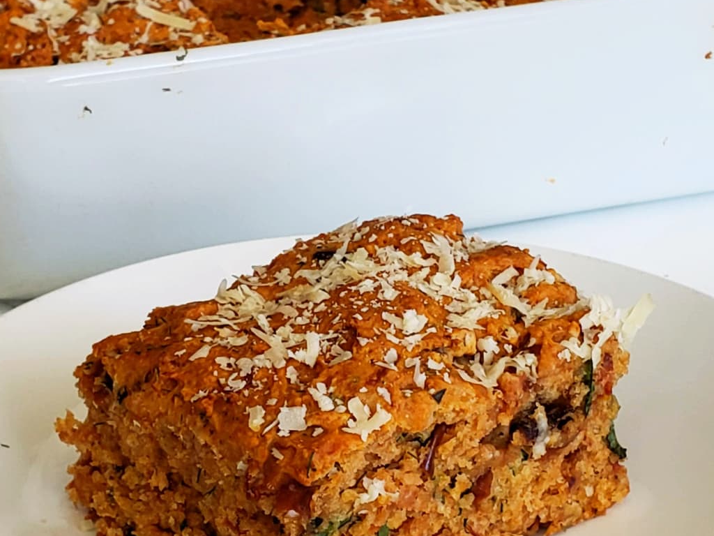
Give me the depth of the scored biscuit square at (350,433).
about 11.2 inches

